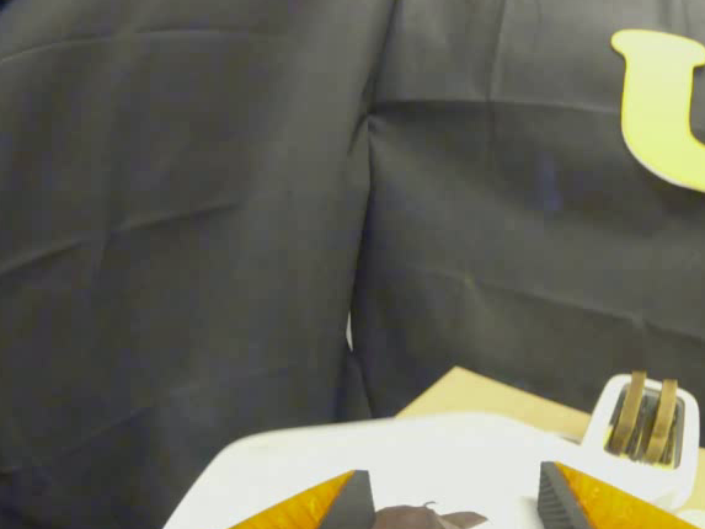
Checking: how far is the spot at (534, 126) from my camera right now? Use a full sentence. The range from the camera to the spot at (534, 126) is 0.572 meters.
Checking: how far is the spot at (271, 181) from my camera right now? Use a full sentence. The spot at (271, 181) lies at roughly 0.669 meters from the camera.
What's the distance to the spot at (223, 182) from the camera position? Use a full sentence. The range from the camera to the spot at (223, 182) is 0.614 meters.
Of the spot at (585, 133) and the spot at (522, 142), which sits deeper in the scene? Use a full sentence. Ranking the spot at (585, 133) and the spot at (522, 142) by depth, the farther comes out as the spot at (522, 142).
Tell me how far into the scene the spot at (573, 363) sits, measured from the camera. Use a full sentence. The estimated depth of the spot at (573, 363) from the camera is 0.590 meters.
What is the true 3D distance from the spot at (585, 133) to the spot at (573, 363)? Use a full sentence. A straight line from the spot at (585, 133) to the spot at (573, 363) would be 0.456 meters long.
